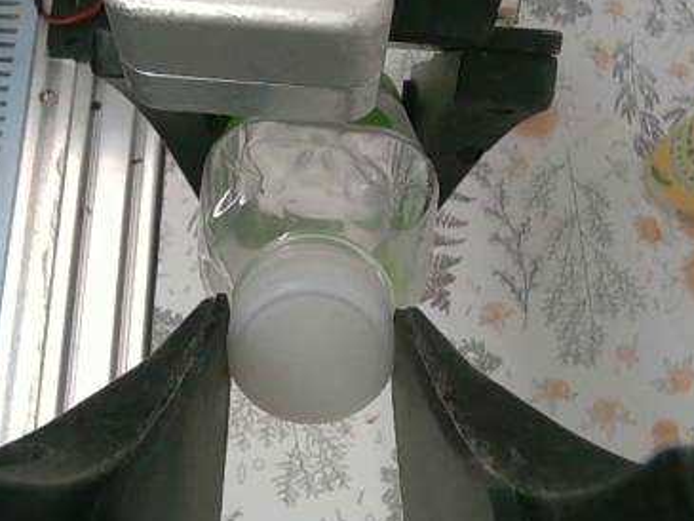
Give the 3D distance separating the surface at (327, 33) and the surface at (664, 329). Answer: 47.0 centimetres
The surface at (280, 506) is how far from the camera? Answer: 44.9 centimetres
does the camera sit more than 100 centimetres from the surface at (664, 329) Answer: no
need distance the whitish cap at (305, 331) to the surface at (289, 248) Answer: 1.9 centimetres
